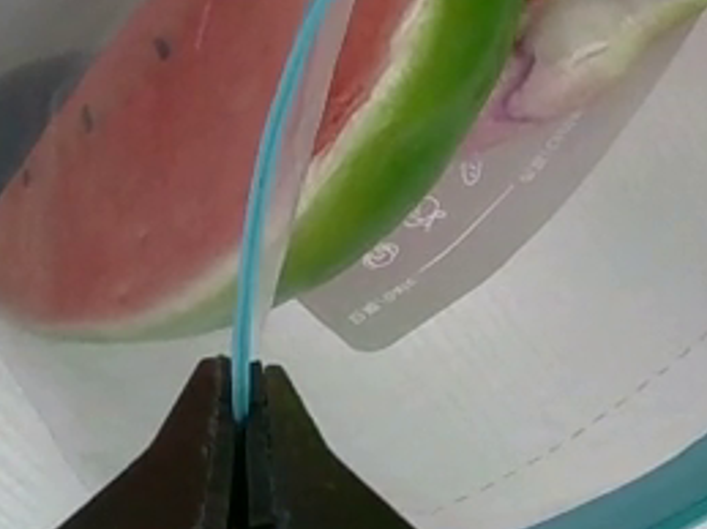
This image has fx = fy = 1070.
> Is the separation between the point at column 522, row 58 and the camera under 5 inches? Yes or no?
No
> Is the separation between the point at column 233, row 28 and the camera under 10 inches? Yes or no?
Yes
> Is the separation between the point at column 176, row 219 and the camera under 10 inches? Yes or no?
Yes
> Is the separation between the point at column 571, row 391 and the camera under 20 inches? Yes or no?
Yes
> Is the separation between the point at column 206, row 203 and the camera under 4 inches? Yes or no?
No
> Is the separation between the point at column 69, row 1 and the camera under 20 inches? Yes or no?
Yes
